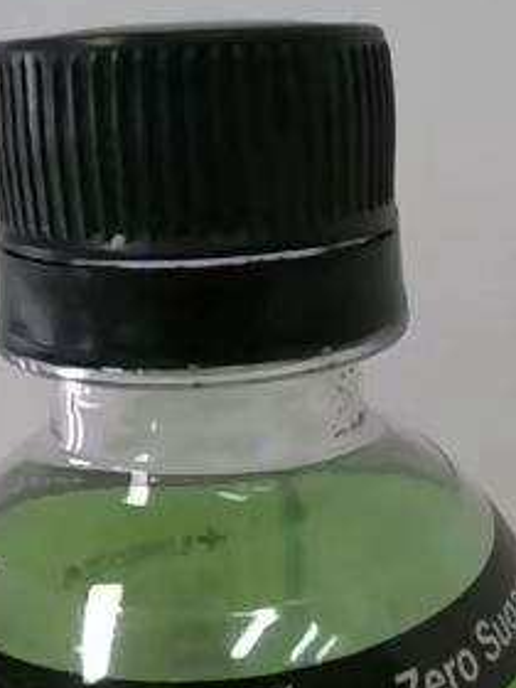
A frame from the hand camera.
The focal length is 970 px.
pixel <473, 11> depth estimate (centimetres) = 24
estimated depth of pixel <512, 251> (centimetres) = 25
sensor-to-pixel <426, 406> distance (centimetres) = 28
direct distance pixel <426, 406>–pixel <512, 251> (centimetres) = 5
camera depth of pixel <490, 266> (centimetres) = 26
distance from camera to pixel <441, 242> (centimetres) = 26
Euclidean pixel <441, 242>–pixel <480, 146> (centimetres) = 3
